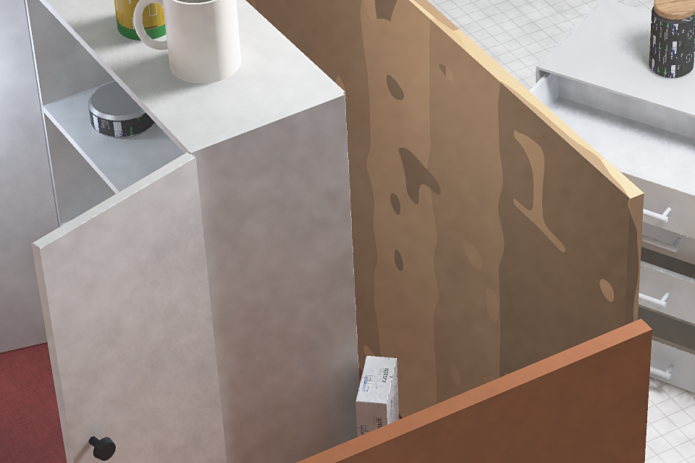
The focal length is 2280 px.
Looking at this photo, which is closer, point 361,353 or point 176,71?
point 176,71

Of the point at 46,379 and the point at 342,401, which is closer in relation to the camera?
the point at 342,401

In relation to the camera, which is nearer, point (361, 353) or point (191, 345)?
point (191, 345)

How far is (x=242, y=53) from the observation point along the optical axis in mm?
2668

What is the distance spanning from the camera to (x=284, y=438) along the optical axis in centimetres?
284.8

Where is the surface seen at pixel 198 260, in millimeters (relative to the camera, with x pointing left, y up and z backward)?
(170, -33, -2593)

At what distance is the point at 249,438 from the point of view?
281.4 cm

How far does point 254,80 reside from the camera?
2622mm

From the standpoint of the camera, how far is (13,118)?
2945 millimetres

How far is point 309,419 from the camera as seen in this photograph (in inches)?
112.36

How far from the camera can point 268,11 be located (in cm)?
351.8

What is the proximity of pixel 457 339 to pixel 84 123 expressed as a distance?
2.284ft

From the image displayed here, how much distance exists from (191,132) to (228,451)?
46.2cm

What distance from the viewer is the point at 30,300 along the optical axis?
3.130m

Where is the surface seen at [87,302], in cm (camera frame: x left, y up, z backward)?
(28.4, -7.8, -248.7)

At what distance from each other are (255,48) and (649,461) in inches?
72.05

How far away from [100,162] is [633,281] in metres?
0.675
